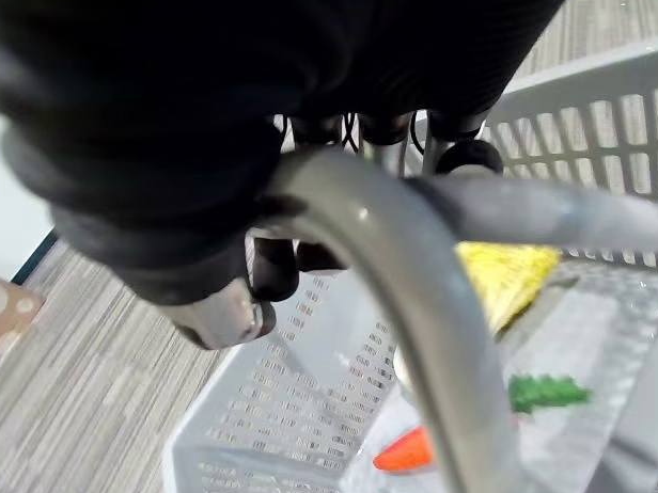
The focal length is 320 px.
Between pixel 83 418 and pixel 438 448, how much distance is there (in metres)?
1.060

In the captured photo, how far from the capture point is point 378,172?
0.063 metres

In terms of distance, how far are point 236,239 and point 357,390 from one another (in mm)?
319

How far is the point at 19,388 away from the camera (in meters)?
0.946

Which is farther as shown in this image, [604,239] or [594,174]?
[594,174]

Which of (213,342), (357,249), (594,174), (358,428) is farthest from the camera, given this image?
(358,428)

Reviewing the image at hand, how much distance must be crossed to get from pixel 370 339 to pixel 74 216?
0.321 metres

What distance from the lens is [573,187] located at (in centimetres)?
7.7

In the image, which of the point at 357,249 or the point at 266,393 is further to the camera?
the point at 266,393

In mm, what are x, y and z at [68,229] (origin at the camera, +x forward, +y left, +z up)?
(60, 49, 3)

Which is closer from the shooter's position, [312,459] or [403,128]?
[403,128]

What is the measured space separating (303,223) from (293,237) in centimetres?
1.1

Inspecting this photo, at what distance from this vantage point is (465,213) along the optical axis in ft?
0.213

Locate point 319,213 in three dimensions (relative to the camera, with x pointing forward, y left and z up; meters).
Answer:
(0.064, 0.002, 0.006)

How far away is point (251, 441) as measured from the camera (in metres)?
0.282

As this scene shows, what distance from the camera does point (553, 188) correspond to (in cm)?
7.3

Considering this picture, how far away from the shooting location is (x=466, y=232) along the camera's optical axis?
0.217 feet

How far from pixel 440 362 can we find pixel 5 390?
1456 millimetres

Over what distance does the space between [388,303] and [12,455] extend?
1.288 metres

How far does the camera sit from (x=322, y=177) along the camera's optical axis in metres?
0.064

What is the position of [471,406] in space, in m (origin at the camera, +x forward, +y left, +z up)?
(0.062, -0.028, -0.031)

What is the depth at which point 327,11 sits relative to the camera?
0.168 feet

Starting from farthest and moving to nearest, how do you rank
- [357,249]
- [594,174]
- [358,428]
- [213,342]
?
[358,428] → [594,174] → [213,342] → [357,249]
